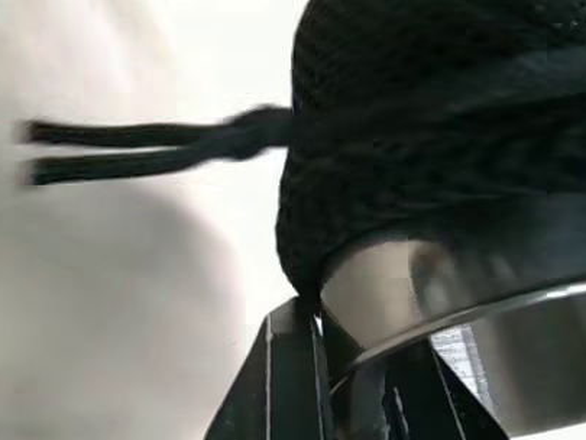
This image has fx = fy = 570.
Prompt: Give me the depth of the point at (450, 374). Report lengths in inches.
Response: 2.7 inches

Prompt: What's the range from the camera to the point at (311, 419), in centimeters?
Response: 6.3 centimeters

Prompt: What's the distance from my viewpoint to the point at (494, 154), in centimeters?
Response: 6.3 centimeters

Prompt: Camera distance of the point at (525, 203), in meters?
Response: 0.066 meters

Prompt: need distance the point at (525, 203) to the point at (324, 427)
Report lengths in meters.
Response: 0.034 meters

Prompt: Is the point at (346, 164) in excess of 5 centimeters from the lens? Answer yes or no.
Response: yes

